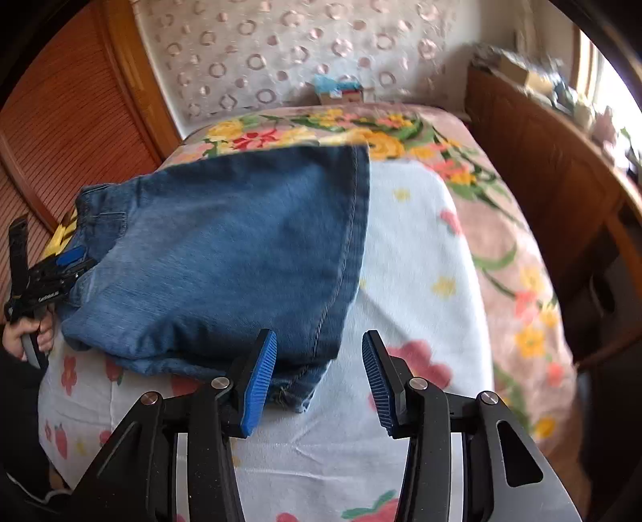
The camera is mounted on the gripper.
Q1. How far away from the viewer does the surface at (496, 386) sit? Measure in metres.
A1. Approximately 0.319 m.

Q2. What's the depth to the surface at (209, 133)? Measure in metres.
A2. Approximately 1.021 m.

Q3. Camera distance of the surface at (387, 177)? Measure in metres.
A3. Approximately 0.248 m.

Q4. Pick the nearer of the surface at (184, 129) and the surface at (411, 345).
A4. The surface at (411, 345).

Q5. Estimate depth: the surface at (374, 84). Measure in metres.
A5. Approximately 1.366 m.

